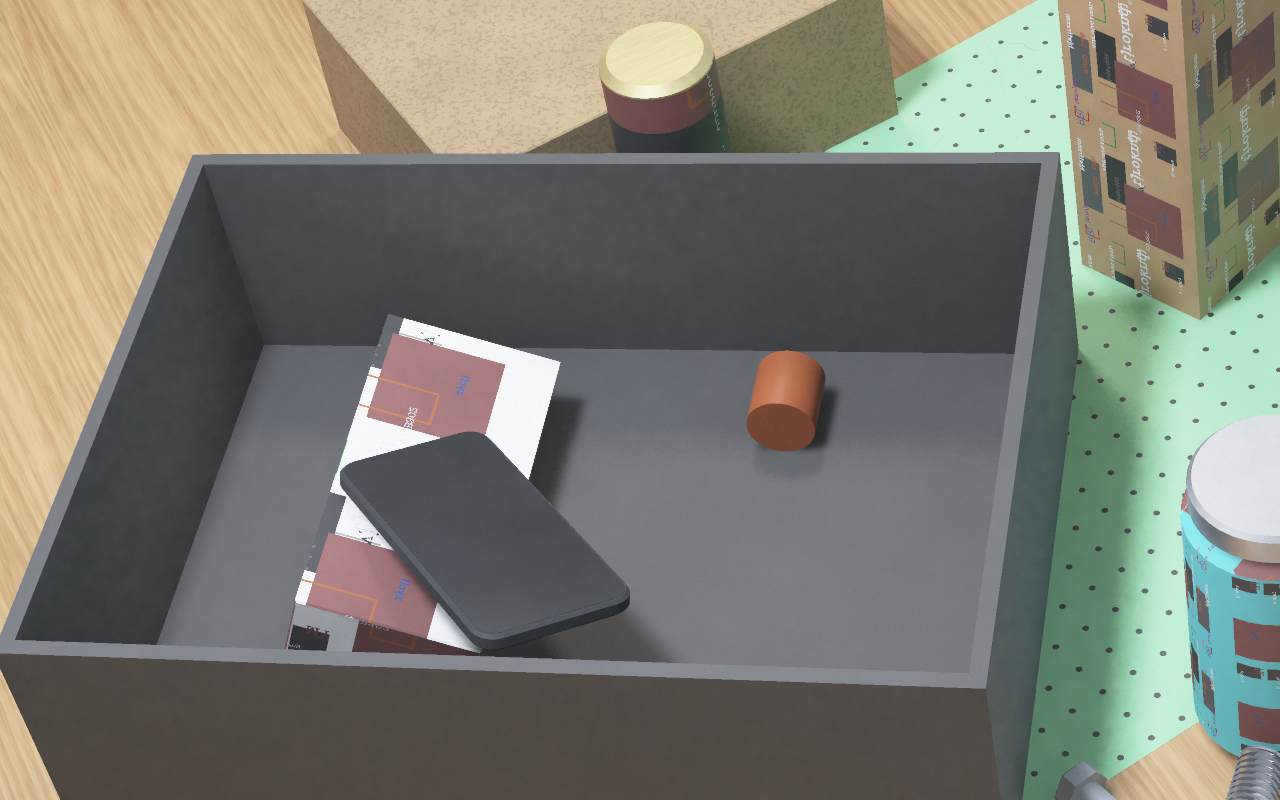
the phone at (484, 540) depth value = 1.40 m
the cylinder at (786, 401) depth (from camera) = 1.49 m
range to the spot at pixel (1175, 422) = 1.49 m
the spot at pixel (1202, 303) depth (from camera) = 1.52 m
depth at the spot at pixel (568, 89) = 1.58 m
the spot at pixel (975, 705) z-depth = 1.25 m
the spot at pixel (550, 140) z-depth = 1.56 m
